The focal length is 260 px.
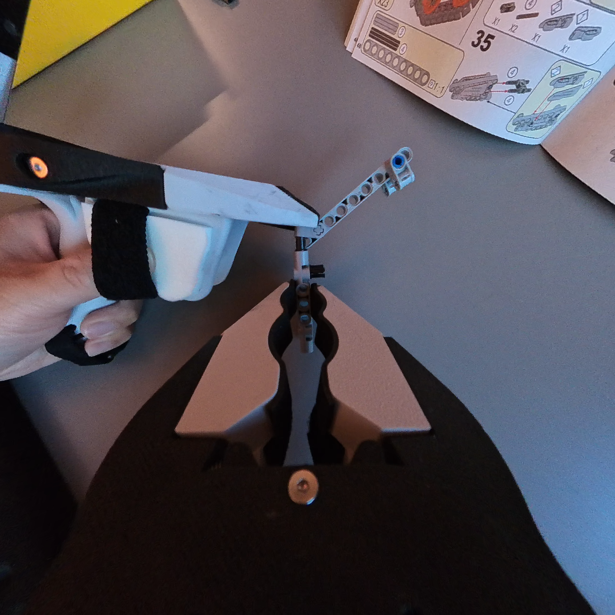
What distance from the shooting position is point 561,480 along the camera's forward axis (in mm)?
137

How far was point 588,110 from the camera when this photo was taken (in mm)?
162

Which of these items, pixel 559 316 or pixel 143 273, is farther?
pixel 559 316

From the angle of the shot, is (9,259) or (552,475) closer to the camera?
(9,259)

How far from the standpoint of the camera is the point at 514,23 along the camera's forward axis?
0.150m

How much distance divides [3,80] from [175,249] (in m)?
0.116

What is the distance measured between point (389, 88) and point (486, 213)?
0.435 ft

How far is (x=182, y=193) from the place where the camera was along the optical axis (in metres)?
0.100

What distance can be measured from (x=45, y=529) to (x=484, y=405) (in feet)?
0.813

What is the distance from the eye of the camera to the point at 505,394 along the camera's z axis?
150mm

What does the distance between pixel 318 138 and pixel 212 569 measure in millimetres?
242

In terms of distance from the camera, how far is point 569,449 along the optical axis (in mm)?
140

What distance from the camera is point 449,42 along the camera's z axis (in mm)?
174

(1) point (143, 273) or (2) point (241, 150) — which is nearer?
(1) point (143, 273)

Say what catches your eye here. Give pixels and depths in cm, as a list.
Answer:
- grey table [449,299]: 16.6 cm
- yellow box [66,30]: 23.6 cm
- short grey beam [305,319]: 14.1 cm
- black pin [316,270]: 14.1 cm
- open instruction booklet [482,66]: 16.6 cm
- blue pin [397,162]: 12.5 cm

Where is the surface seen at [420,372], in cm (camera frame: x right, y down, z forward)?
(3.5, 2.0, 8.0)

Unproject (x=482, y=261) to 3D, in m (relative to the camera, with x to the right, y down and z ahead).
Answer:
(0.116, -0.031, 0.171)

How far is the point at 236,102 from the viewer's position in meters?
0.222
